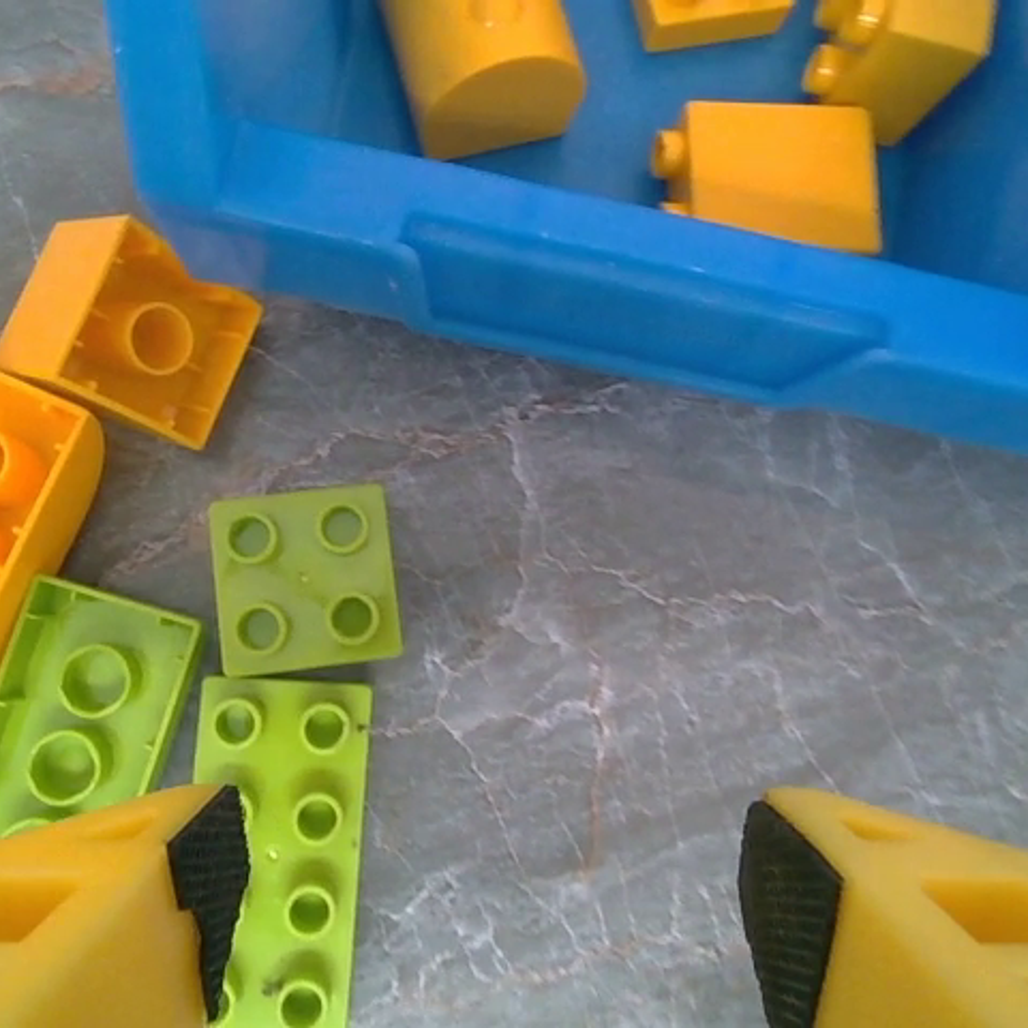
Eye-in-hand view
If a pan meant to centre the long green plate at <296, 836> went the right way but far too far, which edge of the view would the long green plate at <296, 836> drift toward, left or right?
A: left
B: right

B

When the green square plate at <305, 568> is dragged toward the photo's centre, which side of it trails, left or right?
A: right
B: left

B

